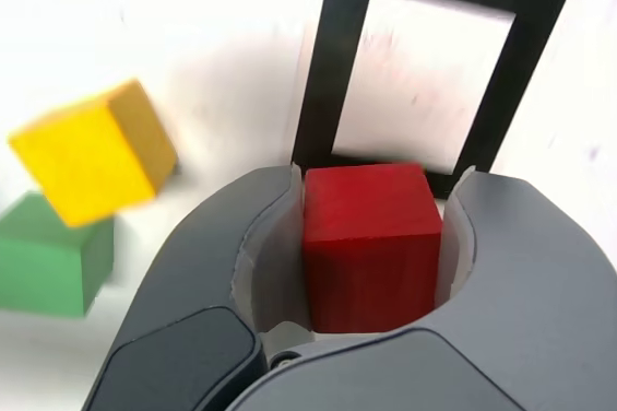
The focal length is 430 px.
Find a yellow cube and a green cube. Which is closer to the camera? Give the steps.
Yellow cube: pixel (99, 154), depth: about 15.4 cm
Green cube: pixel (46, 267), depth: about 17.8 cm
Compare the depths: 15.4 < 17.8
Closer: yellow cube
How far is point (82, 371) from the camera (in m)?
0.264
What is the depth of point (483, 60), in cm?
18.2
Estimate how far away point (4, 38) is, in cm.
17.0
